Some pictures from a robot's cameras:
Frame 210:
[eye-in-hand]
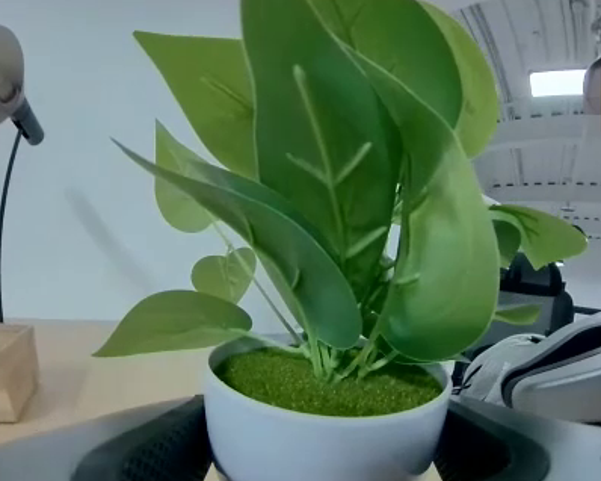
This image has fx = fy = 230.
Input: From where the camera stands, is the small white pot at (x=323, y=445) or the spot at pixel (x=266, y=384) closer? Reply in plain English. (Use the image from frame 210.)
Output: Out of the small white pot at (x=323, y=445) and the spot at pixel (x=266, y=384), closest to the camera is the small white pot at (x=323, y=445).
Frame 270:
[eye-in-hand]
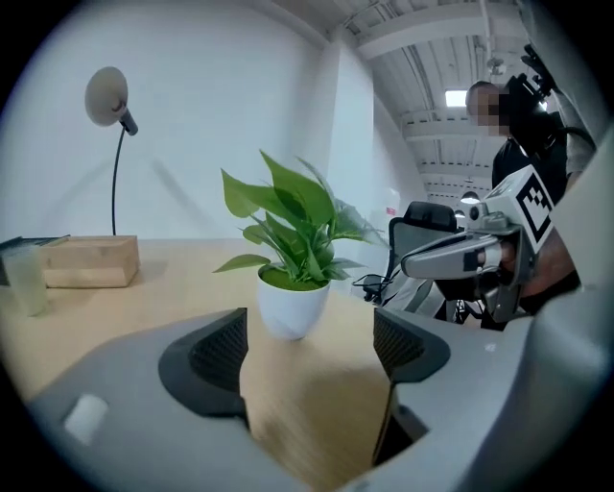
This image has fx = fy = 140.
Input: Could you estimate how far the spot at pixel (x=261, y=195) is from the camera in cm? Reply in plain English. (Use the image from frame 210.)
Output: The spot at pixel (x=261, y=195) lies at roughly 8.3 centimeters from the camera.
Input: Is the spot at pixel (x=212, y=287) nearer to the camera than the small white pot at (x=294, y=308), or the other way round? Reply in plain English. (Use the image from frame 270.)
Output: The small white pot at (x=294, y=308) and the spot at pixel (x=212, y=287) differ in depth, and the closer of them is the small white pot at (x=294, y=308).
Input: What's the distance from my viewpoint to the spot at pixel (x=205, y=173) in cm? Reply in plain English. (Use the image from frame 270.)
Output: Relative to the camera, the spot at pixel (x=205, y=173) sits at a depth of 56.1 centimeters.
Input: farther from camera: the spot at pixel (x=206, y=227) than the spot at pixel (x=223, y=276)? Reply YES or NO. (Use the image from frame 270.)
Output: YES
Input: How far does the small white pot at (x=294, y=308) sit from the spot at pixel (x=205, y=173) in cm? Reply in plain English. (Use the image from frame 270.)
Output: distance from the spot at pixel (x=205, y=173) to the small white pot at (x=294, y=308) is roughly 74.3 centimeters
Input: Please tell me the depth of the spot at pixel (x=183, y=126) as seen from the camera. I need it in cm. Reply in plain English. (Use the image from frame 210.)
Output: Relative to the camera, the spot at pixel (x=183, y=126) sits at a depth of 68.2 centimeters.
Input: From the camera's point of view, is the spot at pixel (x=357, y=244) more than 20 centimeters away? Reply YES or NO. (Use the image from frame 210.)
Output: NO
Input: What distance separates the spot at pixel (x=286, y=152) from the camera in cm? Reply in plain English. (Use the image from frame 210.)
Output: Measured from the camera, the spot at pixel (x=286, y=152) is 7.8 centimeters away.
